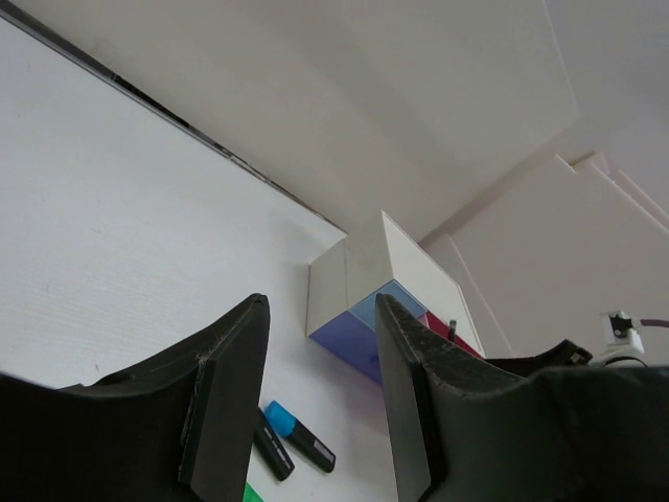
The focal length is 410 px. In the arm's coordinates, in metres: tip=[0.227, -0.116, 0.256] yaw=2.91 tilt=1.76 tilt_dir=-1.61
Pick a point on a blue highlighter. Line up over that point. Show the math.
Blue highlighter: at (286, 426)
Where the gripper would land: below the image
Offset right in the image ≈ 0.184 m
Offset up in the image ≈ 0.139 m
Image right, in the arm's axes = (cos(yaw), sin(yaw)) = (cos(2.91), sin(2.91)) = (-0.973, 0.230)
Image up, in the arm's axes = (-sin(yaw), cos(yaw)) = (-0.230, -0.973)
Move = offset right × image right + offset up × image up = 0.184 × (-0.973, 0.230) + 0.139 × (-0.230, -0.973) = (-0.211, -0.093) m
Target = tip + move = (0.227, -0.116) + (-0.211, -0.093) = (0.016, -0.209) m
Distance to move = √((-0.211)² + (-0.093)²) = 0.231 m
Lined up already (within 0.02 m)? 0.231 ≥ 0.02, so no
